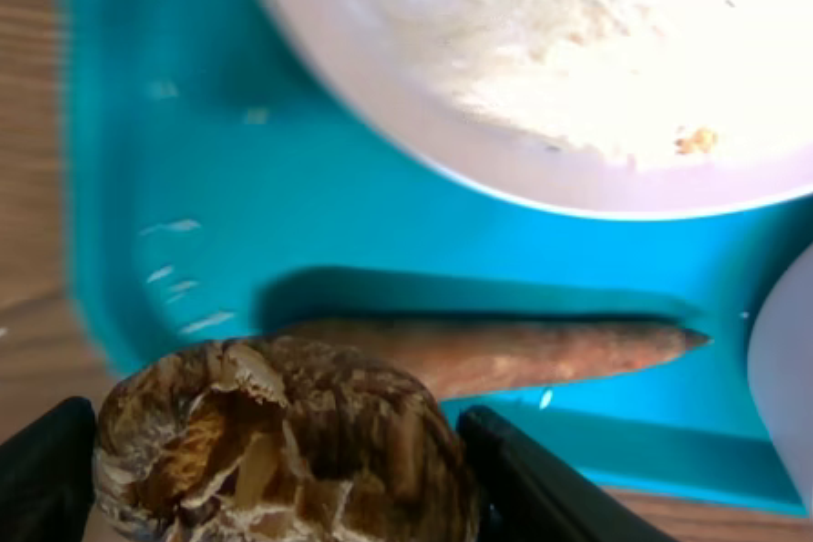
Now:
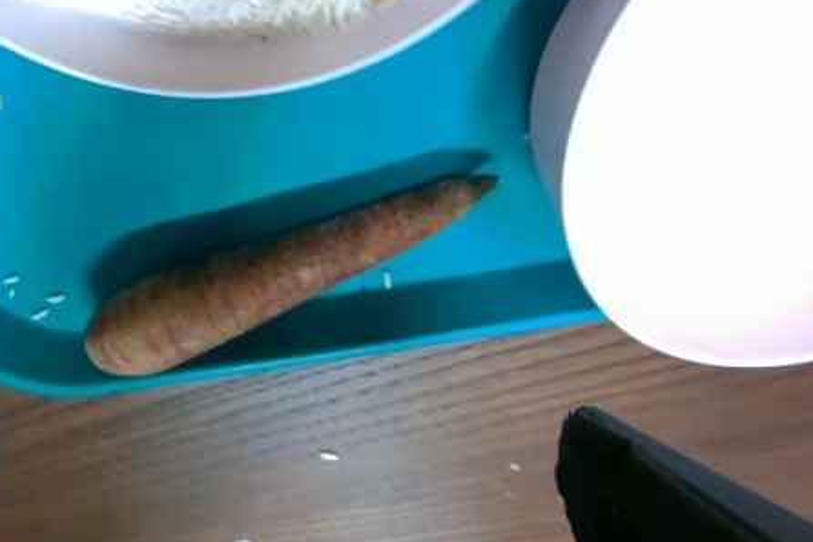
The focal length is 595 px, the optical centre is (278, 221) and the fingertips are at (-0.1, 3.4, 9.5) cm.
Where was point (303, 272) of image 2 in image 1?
[500, 359]
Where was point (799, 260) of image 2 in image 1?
out of view
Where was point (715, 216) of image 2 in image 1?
out of view
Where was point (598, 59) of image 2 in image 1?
out of view
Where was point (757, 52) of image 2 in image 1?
out of view
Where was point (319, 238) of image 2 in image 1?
[522, 332]
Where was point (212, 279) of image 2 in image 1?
[404, 337]
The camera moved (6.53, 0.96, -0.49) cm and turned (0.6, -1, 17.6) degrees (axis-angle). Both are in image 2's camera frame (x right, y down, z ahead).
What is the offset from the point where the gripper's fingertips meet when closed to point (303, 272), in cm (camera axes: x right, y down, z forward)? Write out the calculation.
Same point in image 1: (500, 359)
Lens distortion: small
Corrected for the turn = (500, 359) rotated by (-0.6, 1, -17.6) degrees = (545, 291)
Disparity in x = 545 − 303 = 242 px
Pixels from centre = 545 − 278 = 267 px
Depth = (focal length × move right − pixels from centre × move ahead) ÷ disparity = (595 × 6.53 − 267 × (-0.49)) ÷ 242 = (3885.35 − (-130.83)) ÷ 242 = 4016.18 ÷ 242 = 16.6 cm
Right of the camera = (x − centre x) × depth ÷ focal length = (303 − 278) × 16.6 ÷ 595 = 0.7 cm
Down from the camera = (y − centre y) × depth ÷ focal length = (272 − 221) × 16.6 ÷ 595 = 1.4 cm
From the fingertips = (right, down, depth) − fingertips = (0.7, 1.4, 16.6) − (-0.1, 3.4, 9.5) = (0.8, -2.0, 7.1) cm
Is that point where the fingertips would close? no
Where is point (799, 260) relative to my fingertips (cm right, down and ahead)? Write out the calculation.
Same point in image 1: out of view, so can't triangulate
Depth ≈ 15.5 cm
Right of the camera ≈ 13.8 cm
Down from the camera ≈ 1.0 cm
From the fingertips = (right, down, depth) − fingertips = (13.8, 1.0, 15.5) − (-0.1, 3.4, 9.5) = (13.9, -2.4, 6.0) cm
Is that point where the fingertips would close? no
